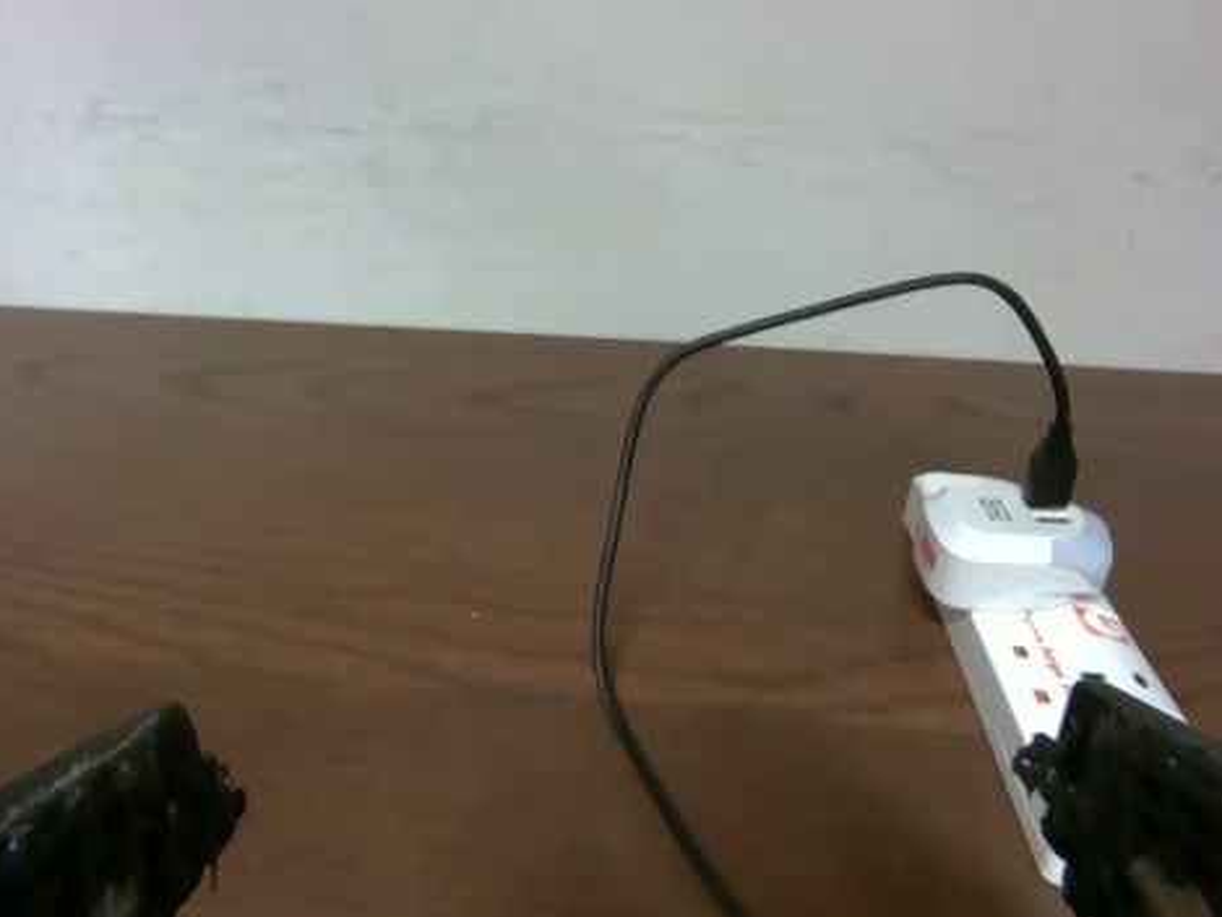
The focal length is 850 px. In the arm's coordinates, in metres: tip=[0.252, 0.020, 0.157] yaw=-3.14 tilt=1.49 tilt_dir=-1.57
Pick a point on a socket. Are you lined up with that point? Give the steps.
Socket: pixel (1035, 652)
Going straight down, the gripper lands: below the image
Error right in the image: about 0.156 m
Error up in the image: about 0.174 m
Image right, in the arm's axes = (cos(yaw), sin(yaw)) = (cos(-3.14), sin(-3.14)) = (-1.000, -0.002)
Image up, in the arm's axes = (-sin(yaw), cos(yaw)) = (0.002, -1.000)
Move = error right * image right + error up * image up = 0.156 * (-1.000, -0.002) + 0.174 * (0.002, -1.000) = (-0.156, -0.174) m
Goal = tip + move = (0.252, 0.020) + (-0.156, -0.174) = (0.096, -0.154) m
Distance to move = sqrt((-0.156)^2 + (-0.174)^2) = 0.234 m
Lined up (within 0.02 m)? 0.234 >= 0.02, so no
